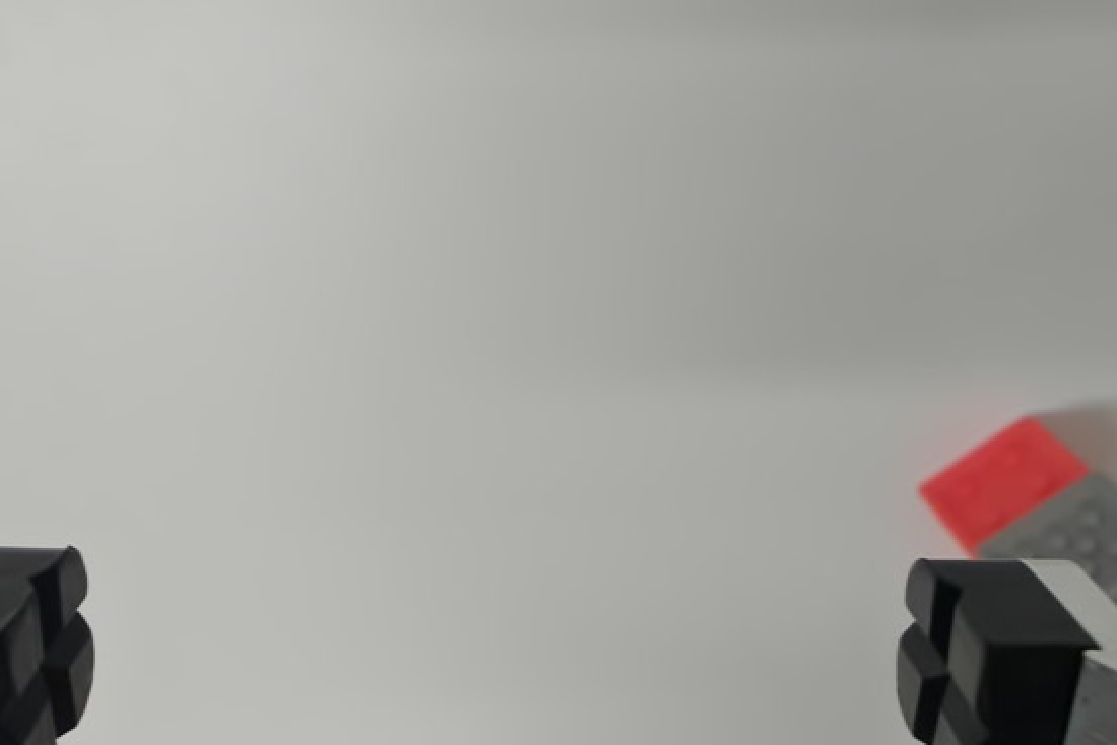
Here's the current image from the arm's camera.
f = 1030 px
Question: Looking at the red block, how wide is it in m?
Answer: 0.054 m

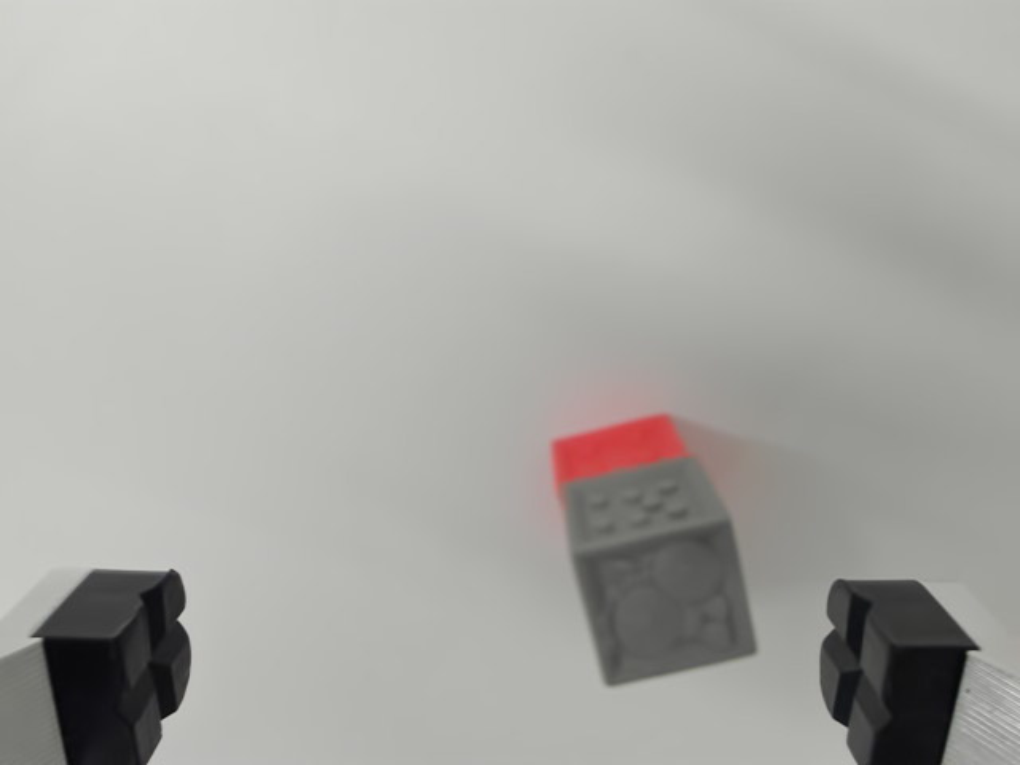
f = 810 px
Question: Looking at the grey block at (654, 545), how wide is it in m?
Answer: 0.052 m

